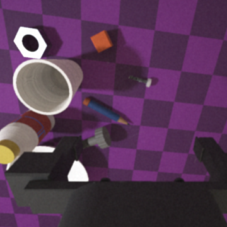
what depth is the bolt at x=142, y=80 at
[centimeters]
Looks like 27.4 cm.

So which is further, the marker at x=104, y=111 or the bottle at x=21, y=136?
It would be the marker.

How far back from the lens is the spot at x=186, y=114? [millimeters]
It's 300 mm away.

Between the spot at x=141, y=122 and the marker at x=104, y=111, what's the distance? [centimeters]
Best guess: 7.4 cm.

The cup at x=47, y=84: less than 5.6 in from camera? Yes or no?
no

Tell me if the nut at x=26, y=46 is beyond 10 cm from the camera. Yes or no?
yes

